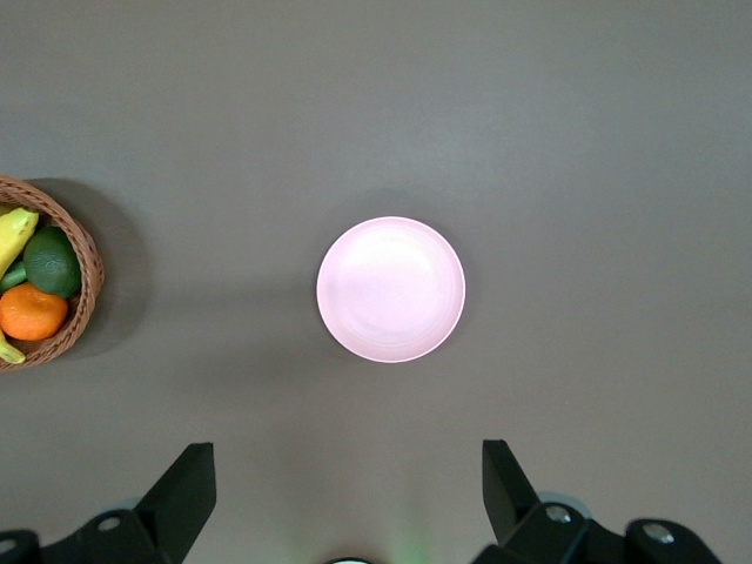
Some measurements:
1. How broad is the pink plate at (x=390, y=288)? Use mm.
The real-world width of the pink plate at (x=390, y=288) is close to 195mm.
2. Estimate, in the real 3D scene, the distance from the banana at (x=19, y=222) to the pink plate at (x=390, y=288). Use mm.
Measured point to point, the banana at (x=19, y=222) and the pink plate at (x=390, y=288) are 456mm apart.
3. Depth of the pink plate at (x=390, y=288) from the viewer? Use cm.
Relative to the camera, the pink plate at (x=390, y=288) sits at a depth of 61.7cm.
